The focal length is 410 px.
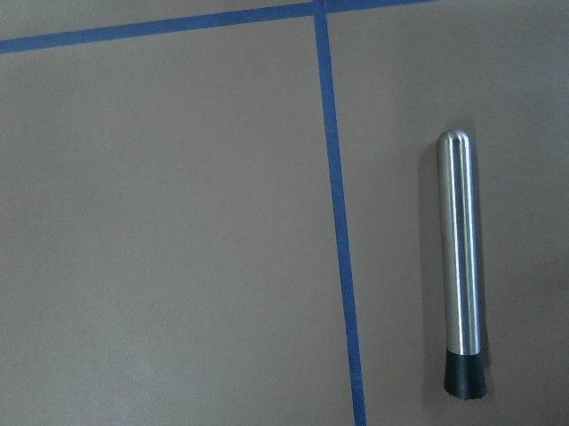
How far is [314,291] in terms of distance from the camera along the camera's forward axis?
34.0 centimetres

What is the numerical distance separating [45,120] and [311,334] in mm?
274

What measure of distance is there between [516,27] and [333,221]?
0.670ft

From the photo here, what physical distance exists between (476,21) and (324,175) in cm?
16.5

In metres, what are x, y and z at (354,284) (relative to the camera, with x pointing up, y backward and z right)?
(-0.057, -0.339, 0.057)

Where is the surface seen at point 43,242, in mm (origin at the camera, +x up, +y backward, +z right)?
(-22, -336, -197)

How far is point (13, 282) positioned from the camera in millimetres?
340

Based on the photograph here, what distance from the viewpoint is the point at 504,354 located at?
0.346 meters

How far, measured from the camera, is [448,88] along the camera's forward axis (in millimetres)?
322

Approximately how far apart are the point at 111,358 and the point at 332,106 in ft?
0.904

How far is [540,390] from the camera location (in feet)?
1.145

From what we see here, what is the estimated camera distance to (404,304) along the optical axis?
0.341 m

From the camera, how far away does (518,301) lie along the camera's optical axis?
0.340 meters

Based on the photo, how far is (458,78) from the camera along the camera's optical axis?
32.1cm

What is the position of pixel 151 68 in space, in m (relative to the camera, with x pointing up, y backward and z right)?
(0.114, -0.321, -0.103)

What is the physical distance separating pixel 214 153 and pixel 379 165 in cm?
13.1

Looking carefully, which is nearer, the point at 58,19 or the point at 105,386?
the point at 58,19

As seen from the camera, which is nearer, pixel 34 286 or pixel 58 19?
pixel 58 19

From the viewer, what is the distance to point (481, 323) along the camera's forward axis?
34.3 centimetres

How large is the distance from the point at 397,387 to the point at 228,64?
29.9cm

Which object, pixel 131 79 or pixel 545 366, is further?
pixel 545 366
